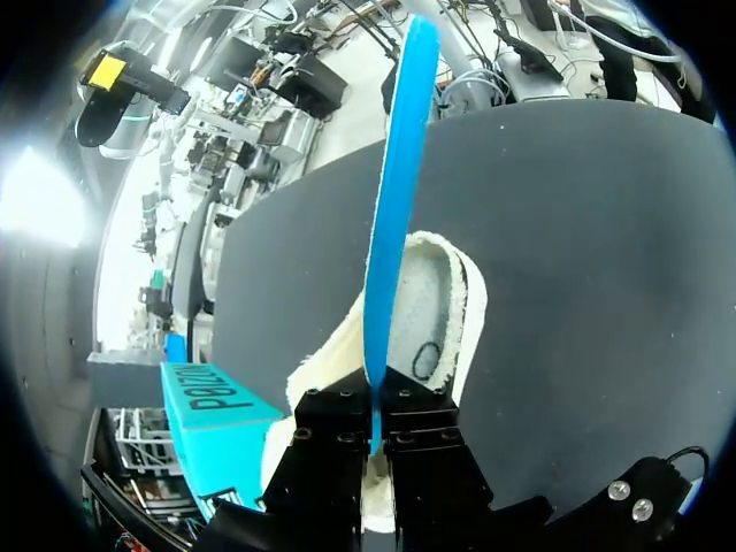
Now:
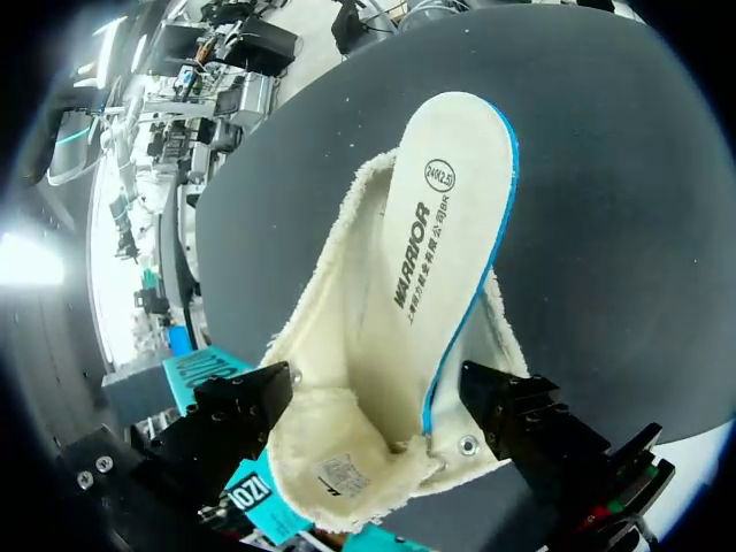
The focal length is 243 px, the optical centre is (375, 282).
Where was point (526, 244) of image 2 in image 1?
[515, 321]
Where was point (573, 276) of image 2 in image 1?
[552, 350]
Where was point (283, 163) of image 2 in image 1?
[320, 217]
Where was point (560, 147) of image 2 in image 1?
[556, 239]
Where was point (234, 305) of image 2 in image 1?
[246, 331]
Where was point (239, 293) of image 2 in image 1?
[254, 322]
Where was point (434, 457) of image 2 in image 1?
hidden
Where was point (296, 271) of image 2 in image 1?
[314, 316]
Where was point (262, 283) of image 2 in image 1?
[280, 319]
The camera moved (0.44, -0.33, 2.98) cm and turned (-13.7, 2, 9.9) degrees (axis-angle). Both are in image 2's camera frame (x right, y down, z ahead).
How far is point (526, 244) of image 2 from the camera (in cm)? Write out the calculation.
Same point in image 1: (515, 321)
Lens distortion: too large to triangulate
Estimated depth ≈ 11.8 cm
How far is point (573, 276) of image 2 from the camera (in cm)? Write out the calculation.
Same point in image 1: (552, 350)
Lens distortion: too large to triangulate
Estimated depth ≈ 10.4 cm
